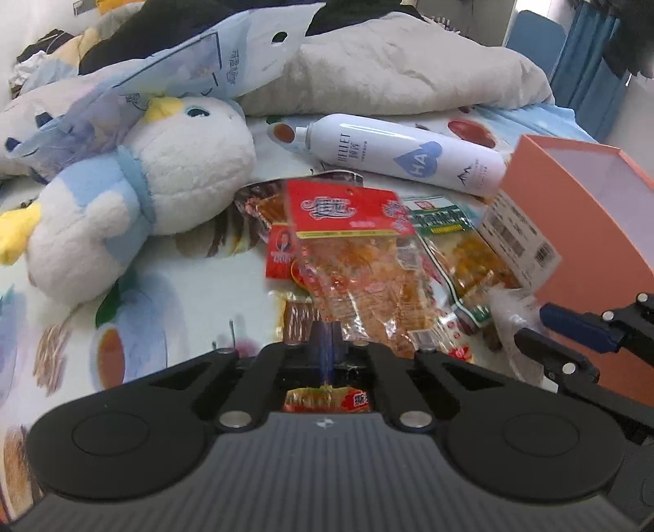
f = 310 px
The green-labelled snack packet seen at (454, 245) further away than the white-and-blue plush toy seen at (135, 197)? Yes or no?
yes
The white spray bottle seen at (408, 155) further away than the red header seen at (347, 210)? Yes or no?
yes
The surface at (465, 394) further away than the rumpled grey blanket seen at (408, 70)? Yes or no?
no
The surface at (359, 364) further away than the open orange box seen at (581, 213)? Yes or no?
no
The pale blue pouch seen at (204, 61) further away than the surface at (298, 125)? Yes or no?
no
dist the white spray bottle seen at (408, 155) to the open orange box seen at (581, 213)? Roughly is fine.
0.18 metres
